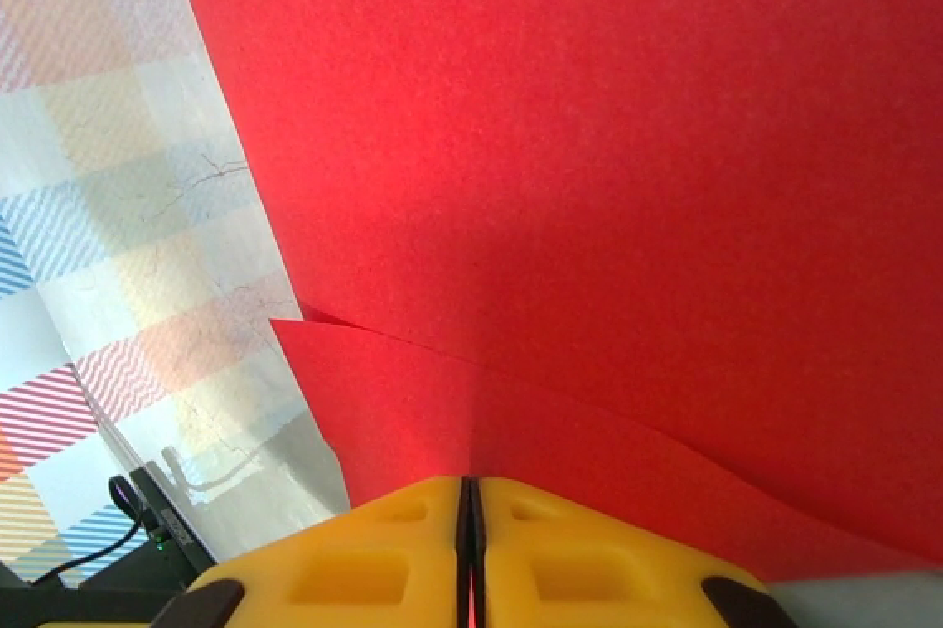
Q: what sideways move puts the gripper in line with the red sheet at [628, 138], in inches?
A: 0.5 to the right
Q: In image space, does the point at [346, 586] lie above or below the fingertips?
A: below
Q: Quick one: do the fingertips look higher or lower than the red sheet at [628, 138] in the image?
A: lower
